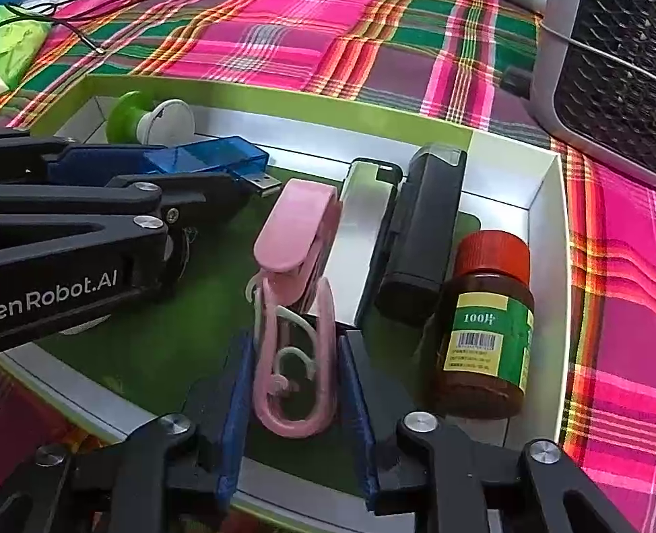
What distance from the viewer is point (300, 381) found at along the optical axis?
11.8 centimetres

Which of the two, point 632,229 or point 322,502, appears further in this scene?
point 632,229

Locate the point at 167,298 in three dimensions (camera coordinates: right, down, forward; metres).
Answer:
(-0.060, 0.013, 0.147)

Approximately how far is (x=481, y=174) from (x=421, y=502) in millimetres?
133

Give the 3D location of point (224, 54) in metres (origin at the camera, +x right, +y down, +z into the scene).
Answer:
(-0.067, -0.141, 0.243)

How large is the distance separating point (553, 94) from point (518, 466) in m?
0.175

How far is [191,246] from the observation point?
159 mm

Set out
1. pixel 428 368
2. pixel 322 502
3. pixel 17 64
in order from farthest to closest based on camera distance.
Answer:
pixel 17 64, pixel 428 368, pixel 322 502

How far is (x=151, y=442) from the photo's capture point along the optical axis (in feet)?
0.227

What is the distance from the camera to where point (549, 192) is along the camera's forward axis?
0.142 meters

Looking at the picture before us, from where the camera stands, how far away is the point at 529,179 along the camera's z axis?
0.153m

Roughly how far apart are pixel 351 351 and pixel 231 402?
3.5 centimetres

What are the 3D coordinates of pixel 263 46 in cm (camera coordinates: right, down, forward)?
(-4.0, -14.4, 24.2)

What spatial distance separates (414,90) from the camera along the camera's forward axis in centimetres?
21.7

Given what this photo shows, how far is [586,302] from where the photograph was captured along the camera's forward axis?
14.5 centimetres

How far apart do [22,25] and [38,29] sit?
0.018 m

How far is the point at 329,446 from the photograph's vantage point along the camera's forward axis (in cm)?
12.0

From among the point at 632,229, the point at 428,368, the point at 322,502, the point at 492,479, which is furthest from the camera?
the point at 632,229

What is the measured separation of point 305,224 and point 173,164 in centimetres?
5.5

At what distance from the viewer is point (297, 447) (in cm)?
11.9

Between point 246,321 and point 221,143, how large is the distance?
0.246 ft

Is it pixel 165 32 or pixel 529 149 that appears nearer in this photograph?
pixel 529 149

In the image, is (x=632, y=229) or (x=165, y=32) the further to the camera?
(x=165, y=32)
